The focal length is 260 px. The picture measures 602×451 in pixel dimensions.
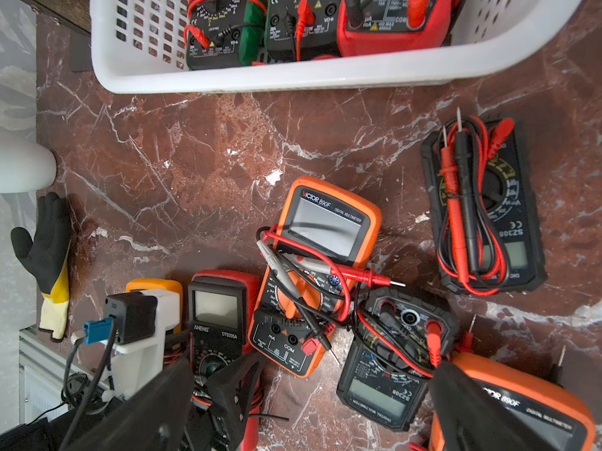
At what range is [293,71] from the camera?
15.5 centimetres

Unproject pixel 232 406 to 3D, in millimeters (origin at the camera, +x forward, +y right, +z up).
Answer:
(232, -62, -152)

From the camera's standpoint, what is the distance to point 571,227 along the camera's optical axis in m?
0.18

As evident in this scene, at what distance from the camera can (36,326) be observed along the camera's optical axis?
0.55 metres

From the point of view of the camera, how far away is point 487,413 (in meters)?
0.07

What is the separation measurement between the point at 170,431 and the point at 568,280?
0.26 metres

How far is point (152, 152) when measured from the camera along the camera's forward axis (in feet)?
1.22

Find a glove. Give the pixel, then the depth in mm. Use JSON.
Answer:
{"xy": [48, 251], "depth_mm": 446}

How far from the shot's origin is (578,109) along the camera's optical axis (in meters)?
0.18

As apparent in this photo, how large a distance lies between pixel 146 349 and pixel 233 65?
26.2 centimetres

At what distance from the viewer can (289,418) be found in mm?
291

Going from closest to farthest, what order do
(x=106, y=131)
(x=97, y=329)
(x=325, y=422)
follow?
(x=97, y=329) → (x=325, y=422) → (x=106, y=131)

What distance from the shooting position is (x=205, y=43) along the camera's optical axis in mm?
263

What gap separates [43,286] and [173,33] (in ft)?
1.59

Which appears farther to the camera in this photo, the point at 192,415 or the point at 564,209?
the point at 192,415

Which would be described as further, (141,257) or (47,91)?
(47,91)

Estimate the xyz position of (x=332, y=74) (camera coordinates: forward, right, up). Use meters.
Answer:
(0.145, 0.018, 0.080)

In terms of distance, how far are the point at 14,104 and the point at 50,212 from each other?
26.0cm
